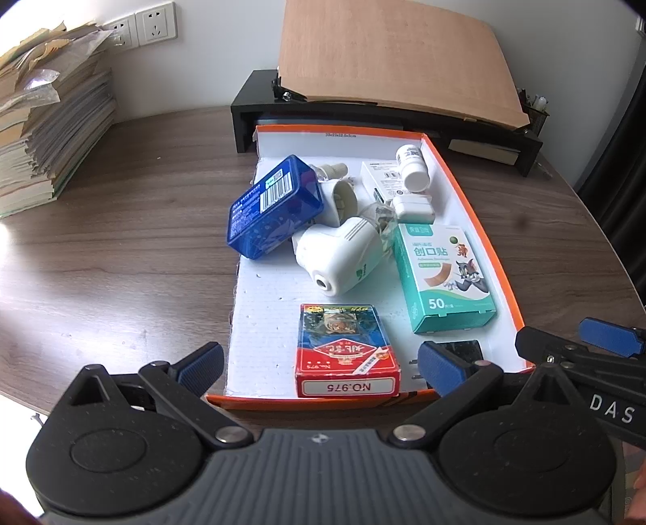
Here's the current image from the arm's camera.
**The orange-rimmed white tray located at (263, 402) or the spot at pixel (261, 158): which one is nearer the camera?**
The orange-rimmed white tray located at (263, 402)

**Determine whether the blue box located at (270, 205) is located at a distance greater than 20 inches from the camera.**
No

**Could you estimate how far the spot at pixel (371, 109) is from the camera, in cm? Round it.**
Approx. 34 centimetres

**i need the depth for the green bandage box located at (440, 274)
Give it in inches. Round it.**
Approx. 9 inches

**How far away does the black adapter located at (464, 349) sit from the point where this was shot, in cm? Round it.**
Approx. 21 centimetres

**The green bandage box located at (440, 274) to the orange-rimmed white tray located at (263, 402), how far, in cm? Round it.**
Approx. 17 centimetres

